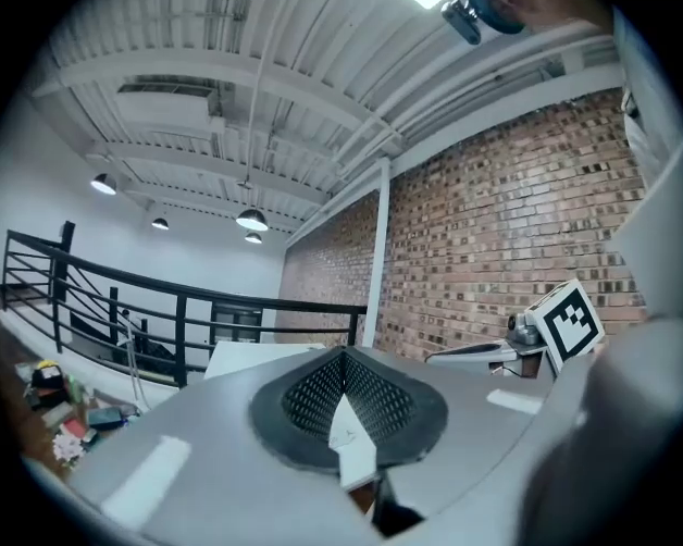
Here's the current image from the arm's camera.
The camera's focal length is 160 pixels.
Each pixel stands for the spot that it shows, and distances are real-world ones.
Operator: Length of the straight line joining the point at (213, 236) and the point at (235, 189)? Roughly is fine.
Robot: 2.7 metres
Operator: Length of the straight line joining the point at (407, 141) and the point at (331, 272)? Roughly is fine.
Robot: 2.1 metres
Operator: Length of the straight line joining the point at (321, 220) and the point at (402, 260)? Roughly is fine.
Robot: 2.5 metres
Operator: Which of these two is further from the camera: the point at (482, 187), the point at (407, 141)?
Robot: the point at (407, 141)
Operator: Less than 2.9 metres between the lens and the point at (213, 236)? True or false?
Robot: false
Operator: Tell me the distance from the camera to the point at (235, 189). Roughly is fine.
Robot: 3.4 metres
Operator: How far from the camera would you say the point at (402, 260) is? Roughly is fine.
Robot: 1.4 metres
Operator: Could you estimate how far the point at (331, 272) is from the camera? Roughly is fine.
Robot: 2.6 metres
